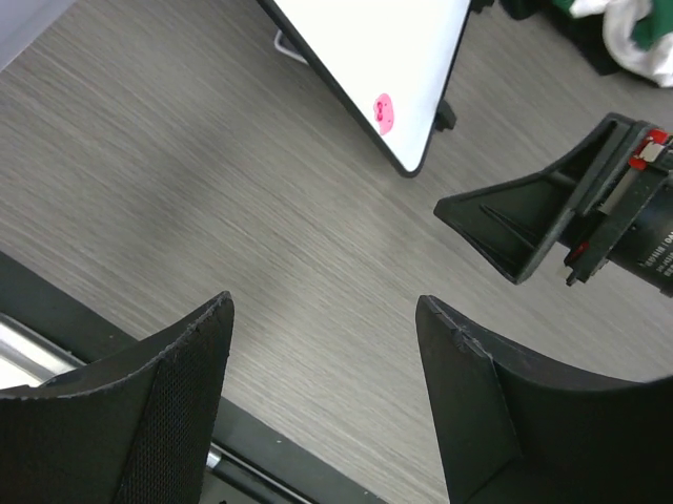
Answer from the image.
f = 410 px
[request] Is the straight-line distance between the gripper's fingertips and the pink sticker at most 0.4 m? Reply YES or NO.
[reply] YES
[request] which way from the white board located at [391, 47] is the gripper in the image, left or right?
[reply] Left
